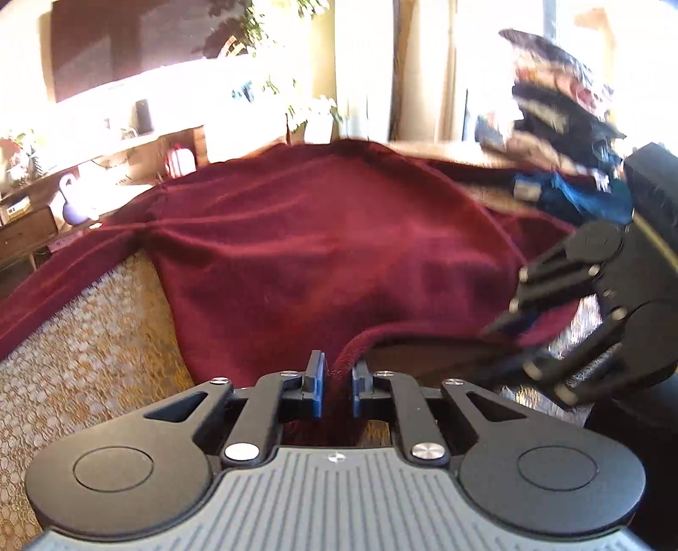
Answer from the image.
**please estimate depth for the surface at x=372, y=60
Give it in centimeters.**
Roughly 151.4 centimeters from the viewpoint.

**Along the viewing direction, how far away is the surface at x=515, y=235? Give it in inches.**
Approximately 12.8 inches.

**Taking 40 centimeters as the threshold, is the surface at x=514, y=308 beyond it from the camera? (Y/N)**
N.

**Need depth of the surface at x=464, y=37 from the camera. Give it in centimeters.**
The surface at x=464, y=37 sits about 130.5 centimeters away.

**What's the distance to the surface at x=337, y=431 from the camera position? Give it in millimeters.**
Somewhere near 130 millimeters.

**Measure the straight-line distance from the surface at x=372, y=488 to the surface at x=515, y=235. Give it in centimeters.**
Best guess: 35.2 centimeters.

